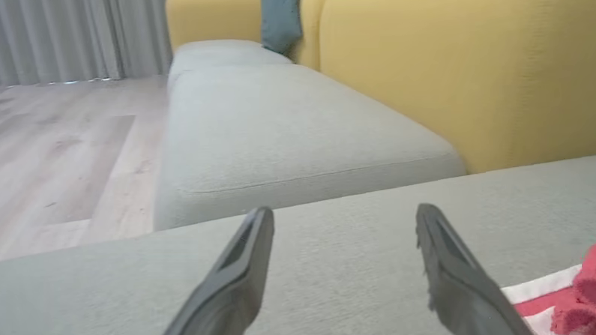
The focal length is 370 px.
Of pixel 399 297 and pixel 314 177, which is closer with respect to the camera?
pixel 399 297

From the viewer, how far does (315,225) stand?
1.258 feet

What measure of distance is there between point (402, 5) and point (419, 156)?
1.556 ft

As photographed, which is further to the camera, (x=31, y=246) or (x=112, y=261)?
(x=31, y=246)

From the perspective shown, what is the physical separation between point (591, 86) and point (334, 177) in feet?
1.64

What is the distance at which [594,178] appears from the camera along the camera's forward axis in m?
0.44

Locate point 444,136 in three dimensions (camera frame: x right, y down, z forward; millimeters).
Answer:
(326, -69, 787)

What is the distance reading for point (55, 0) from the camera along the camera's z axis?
10.401 ft

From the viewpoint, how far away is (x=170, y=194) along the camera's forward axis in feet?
1.95

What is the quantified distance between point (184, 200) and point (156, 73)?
3.32 metres

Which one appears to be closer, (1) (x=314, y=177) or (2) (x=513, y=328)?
(2) (x=513, y=328)

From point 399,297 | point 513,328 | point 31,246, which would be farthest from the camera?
point 31,246

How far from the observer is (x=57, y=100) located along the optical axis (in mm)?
2707

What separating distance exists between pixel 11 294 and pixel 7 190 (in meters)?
1.34

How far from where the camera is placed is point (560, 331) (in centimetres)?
19.3

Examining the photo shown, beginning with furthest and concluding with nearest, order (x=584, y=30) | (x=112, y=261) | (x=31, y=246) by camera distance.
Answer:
(x=31, y=246)
(x=584, y=30)
(x=112, y=261)

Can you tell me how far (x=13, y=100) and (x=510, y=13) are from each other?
321.8 cm

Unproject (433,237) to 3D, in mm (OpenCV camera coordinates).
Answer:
(34, 17, 87)

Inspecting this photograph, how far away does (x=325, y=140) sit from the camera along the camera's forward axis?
675 mm

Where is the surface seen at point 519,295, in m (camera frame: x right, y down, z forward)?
(0.163, 0.094, 0.246)

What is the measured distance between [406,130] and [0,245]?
1.13 m

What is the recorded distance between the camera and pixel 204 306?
7.0cm

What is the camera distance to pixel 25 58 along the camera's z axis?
128.58 inches
